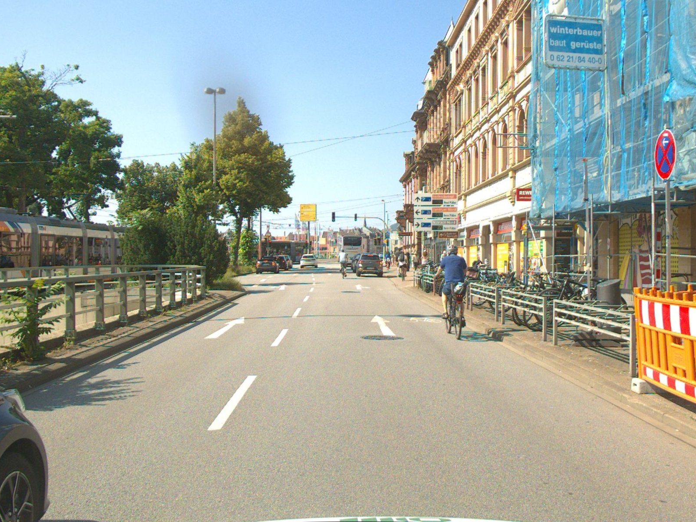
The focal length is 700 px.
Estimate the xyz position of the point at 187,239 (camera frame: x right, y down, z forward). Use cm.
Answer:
(-682, -85, 2989)

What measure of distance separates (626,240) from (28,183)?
44826mm

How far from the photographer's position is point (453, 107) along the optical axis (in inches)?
1890

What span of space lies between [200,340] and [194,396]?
5.93 metres

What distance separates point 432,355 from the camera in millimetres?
11207

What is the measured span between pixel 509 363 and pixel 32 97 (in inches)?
2026

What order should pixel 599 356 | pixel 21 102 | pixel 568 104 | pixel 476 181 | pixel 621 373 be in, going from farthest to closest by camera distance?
pixel 21 102 → pixel 476 181 → pixel 568 104 → pixel 599 356 → pixel 621 373

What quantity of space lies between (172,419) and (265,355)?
4.27 m

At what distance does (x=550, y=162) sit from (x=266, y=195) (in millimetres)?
38084

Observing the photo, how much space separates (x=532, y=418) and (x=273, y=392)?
3.00 m

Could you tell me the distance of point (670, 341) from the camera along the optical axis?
23.9 ft

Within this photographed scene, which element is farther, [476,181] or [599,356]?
[476,181]

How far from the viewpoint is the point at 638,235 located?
63.5ft

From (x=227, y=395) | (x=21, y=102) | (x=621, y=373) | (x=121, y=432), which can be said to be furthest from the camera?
(x=21, y=102)

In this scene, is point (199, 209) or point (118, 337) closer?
point (118, 337)

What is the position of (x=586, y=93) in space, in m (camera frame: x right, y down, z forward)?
(5.90, -3.94, 17.26)

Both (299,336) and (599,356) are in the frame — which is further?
(299,336)

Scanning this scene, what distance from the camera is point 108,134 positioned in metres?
62.3

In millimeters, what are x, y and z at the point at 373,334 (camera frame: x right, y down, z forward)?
(498, 1402, 14029)

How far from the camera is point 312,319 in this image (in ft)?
57.3

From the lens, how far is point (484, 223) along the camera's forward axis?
39.5 meters

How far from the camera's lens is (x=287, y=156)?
59722 millimetres

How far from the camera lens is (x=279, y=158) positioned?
2231 inches
